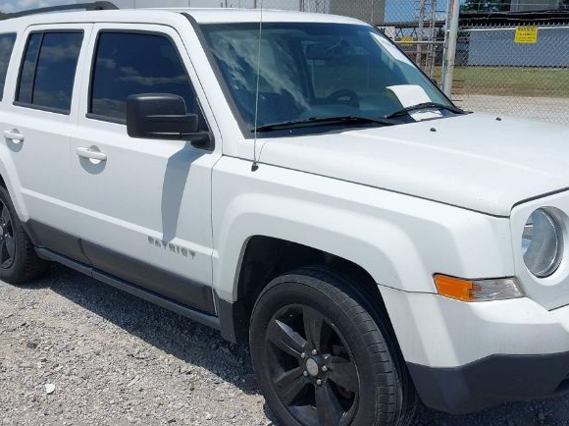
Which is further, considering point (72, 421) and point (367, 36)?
point (367, 36)

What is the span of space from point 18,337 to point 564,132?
359cm

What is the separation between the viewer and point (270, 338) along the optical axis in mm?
3370

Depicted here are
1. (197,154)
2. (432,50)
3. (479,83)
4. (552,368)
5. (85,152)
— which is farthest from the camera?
(479,83)

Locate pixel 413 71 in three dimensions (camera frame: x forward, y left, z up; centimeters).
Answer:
(459, -82, 90)

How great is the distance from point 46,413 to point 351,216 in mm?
2031

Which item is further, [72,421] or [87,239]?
[87,239]

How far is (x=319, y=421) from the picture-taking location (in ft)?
10.6

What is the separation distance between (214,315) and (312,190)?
103 centimetres

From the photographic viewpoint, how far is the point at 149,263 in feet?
13.0

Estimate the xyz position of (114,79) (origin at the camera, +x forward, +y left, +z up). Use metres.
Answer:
(4.23, 1.00, 0.78)

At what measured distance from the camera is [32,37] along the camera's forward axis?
5.03 metres

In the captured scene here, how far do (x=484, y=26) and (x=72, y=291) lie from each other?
116 ft

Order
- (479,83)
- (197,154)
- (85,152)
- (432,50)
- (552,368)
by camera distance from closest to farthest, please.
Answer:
(552,368) → (197,154) → (85,152) → (432,50) → (479,83)

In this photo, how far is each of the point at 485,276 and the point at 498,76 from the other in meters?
31.2

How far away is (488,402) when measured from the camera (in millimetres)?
2787

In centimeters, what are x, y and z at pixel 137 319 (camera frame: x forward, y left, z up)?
(498, 102, -74)

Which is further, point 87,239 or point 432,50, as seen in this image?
point 432,50

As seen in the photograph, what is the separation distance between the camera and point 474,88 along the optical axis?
2443cm

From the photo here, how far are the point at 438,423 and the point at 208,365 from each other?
1.41 metres

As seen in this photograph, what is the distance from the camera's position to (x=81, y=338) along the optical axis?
468cm

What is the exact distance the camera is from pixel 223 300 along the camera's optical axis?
3.56 meters

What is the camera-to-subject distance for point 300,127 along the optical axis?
356cm
